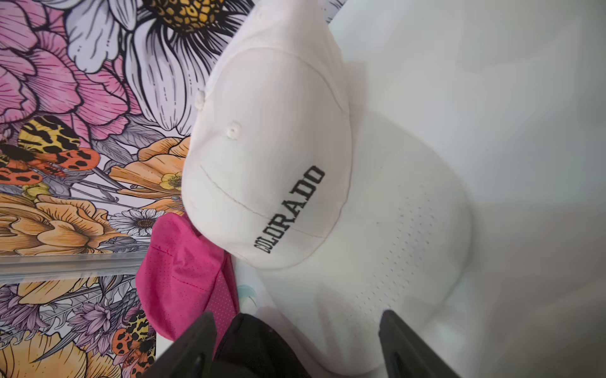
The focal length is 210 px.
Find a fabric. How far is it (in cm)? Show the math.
Position in the image: (186, 281)
Edges: (136, 278), (233, 276)
Size in pixels = √((233 - 136)² + (278 - 276)²) = 97 px
Real size ≈ 12.1 cm
Depth = focal length · real size / size in pixels = 210 · 12.1 / 97 = 26.2 cm
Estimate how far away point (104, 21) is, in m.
0.17
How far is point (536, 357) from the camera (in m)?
0.09
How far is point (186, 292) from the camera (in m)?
0.25
